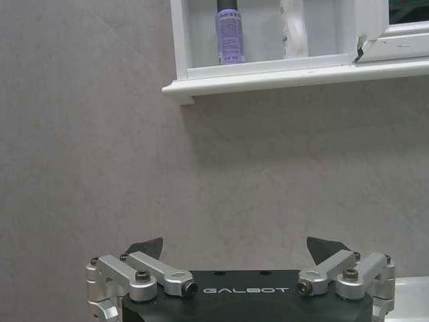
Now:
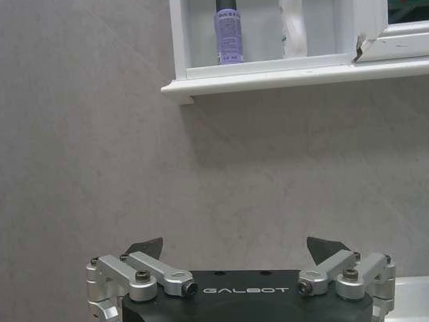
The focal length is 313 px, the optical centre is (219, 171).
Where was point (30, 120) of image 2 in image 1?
[30, 120]
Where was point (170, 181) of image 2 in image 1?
[171, 181]
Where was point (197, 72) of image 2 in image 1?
[198, 72]
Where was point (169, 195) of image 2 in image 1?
[169, 195]
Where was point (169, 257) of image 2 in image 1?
[169, 257]
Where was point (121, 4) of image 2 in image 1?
[121, 4]
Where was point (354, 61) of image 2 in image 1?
[355, 62]
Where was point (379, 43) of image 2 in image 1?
[380, 43]
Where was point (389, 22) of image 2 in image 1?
[390, 22]
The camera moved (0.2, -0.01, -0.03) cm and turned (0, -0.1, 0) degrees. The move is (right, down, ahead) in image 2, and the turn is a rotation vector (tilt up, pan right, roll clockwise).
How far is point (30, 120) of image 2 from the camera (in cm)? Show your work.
In image 1: (30, 120)
Lens distortion: small
Without the rotation = (30, 120) rotated by (0, 0.1, 0) degrees = (31, 120)
Shift in x = 31 − 30 = 1 px, too small to triangulate
Depth by eye ≈ 63.7 cm
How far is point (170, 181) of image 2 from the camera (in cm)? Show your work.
In image 1: (171, 181)
Lens distortion: small
Without the rotation = (171, 181) rotated by (0, 0.1, 0) degrees = (172, 181)
Shift in x = 172 − 170 = 2 px, too small to triangulate
Depth by eye ≈ 62.2 cm
